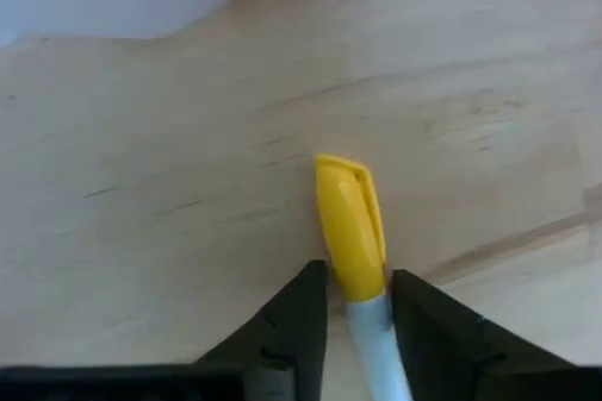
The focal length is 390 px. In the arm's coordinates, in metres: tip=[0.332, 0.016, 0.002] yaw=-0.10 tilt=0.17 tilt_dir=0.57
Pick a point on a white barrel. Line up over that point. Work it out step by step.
White barrel: pixel (378, 345)
Going straight down, the gripper lands at: (360, 284)
Offset right in the picture: about 0.002 m
Offset up in the picture: about -0.013 m
Picture right, in the arm's axes = (cos(yaw), sin(yaw)) = (cos(-0.10), sin(-0.10)) = (0.995, -0.100)
Picture up, in the arm's axes = (-sin(yaw), cos(yaw)) = (0.100, 0.995)
Move = offset right * picture right + offset up * picture up = 0.002 * (0.995, -0.100) + (-0.013) * (0.100, 0.995) = (0.001, -0.013) m
New position = tip + move = (0.332, 0.016) + (0.001, -0.013) = (0.333, 0.003) m
Length of the move = sqrt(0.001^2 + (-0.013)^2) = 0.013 m
Lined up before moving (within 0.02 m)? 0.013 < 0.02, so yes
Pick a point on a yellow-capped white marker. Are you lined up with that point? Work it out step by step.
Yellow-capped white marker: pixel (349, 226)
Going straight down, the gripper lands at: (360, 284)
Offset right in the picture: about -0.006 m
Offset up in the picture: about 0.020 m
Picture right, in the arm's axes = (cos(yaw), sin(yaw)) = (cos(-0.10), sin(-0.10)) = (0.995, -0.100)
Picture up, in the arm's axes = (-sin(yaw), cos(yaw)) = (0.100, 0.995)
Move = offset right * picture right + offset up * picture up = -0.006 * (0.995, -0.100) + 0.020 * (0.100, 0.995) = (-0.004, 0.021) m
New position = tip + move = (0.332, 0.016) + (-0.004, 0.021) = (0.328, 0.037) m
Length of the move = sqrt((-0.004)^2 + 0.021^2) = 0.021 m
Lined up (within 0.02 m)? 0.021 >= 0.02, so no
